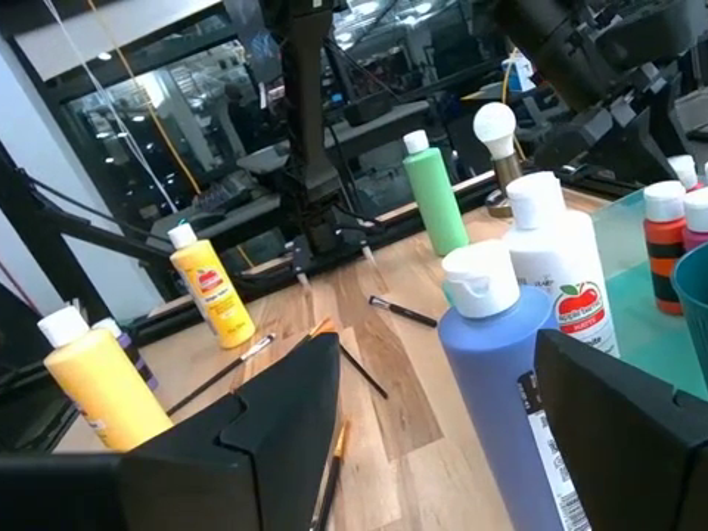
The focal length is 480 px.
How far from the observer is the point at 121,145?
3.418 meters

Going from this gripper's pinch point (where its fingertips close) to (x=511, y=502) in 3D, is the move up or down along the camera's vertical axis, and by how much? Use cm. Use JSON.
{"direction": "down", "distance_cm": 9.5}

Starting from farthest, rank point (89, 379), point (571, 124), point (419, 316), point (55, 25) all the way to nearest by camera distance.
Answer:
point (55, 25) → point (419, 316) → point (89, 379) → point (571, 124)

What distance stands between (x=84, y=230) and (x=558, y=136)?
0.670 meters

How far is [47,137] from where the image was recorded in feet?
9.605

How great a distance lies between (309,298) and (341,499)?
14.98 inches

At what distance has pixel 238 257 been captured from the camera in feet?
4.329

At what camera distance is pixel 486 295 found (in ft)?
0.603

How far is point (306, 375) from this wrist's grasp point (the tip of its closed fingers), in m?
0.039

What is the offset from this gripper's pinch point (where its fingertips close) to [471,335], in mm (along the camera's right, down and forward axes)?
(26, 9, 80)

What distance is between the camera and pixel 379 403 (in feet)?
1.322

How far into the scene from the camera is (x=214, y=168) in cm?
358.0

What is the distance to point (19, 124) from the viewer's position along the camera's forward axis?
2881 millimetres

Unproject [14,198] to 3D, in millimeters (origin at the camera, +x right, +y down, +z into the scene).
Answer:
(-455, -90, 684)

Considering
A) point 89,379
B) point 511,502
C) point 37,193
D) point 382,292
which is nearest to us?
point 511,502

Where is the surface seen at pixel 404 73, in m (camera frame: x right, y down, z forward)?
(0.373, -1.388, 3.422)

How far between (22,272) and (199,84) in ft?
5.339

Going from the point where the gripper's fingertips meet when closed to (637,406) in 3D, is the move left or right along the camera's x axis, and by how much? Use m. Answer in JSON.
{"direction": "right", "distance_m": 0.020}

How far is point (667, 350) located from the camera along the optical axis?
0.322m

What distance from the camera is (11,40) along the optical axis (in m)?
3.172

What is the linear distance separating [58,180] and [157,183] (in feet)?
2.057

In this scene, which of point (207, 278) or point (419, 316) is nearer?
point (419, 316)

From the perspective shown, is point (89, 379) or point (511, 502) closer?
point (511, 502)

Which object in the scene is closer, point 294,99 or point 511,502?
point 511,502

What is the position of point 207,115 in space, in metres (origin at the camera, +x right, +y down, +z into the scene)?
(-1.029, -1.062, 3.494)

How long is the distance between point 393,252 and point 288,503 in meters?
0.645

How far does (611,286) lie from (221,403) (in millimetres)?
428
